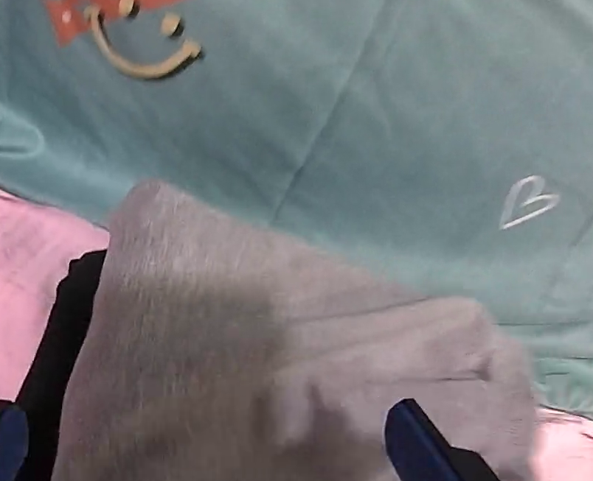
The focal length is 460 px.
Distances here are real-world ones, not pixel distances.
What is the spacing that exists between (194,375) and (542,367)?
0.423 m

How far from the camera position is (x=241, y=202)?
0.328m

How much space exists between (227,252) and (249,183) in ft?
0.418

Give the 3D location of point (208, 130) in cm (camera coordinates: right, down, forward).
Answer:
(-5.6, -7.3, 28.8)

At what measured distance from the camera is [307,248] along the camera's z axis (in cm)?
21.4

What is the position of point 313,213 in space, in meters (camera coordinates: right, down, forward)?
(0.012, -0.020, 0.327)

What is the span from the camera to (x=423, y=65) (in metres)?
0.253

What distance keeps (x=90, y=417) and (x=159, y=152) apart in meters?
0.210

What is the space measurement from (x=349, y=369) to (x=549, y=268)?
244mm

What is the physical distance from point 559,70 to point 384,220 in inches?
6.66

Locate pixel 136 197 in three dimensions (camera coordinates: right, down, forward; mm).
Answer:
(-79, -22, 217)

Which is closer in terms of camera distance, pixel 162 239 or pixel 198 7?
pixel 162 239

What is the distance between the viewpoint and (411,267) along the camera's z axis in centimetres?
34.1

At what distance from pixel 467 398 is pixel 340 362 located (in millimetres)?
65

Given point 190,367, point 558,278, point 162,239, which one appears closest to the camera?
point 190,367

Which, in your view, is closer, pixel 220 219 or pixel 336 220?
pixel 220 219

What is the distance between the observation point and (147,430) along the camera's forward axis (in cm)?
14.4

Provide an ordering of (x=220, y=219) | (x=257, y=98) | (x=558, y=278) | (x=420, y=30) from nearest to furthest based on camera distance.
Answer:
1. (x=220, y=219)
2. (x=420, y=30)
3. (x=257, y=98)
4. (x=558, y=278)

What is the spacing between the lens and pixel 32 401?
0.161 metres

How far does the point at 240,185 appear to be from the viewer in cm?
31.8

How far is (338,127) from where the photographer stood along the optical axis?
0.924 ft

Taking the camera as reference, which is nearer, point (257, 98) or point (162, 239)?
point (162, 239)

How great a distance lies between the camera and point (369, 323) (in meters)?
0.191
